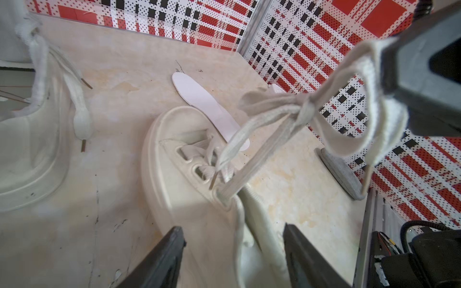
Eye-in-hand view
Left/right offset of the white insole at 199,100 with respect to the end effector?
Left 8 cm.
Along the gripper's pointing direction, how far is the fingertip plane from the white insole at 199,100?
Roughly 32 cm.
